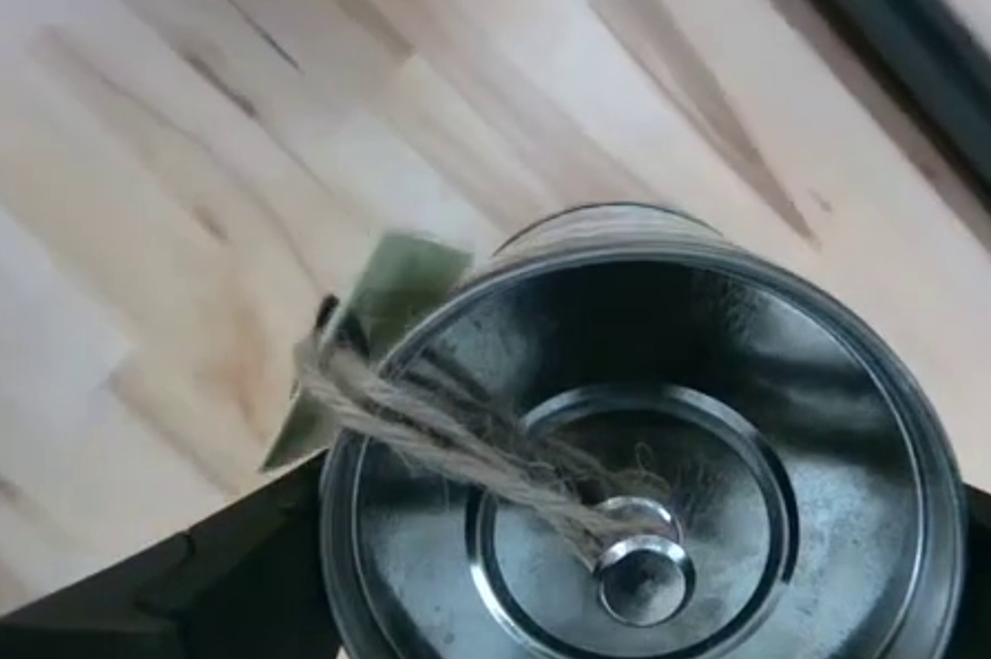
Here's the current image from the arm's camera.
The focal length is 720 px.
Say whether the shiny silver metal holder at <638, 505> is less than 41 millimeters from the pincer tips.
yes

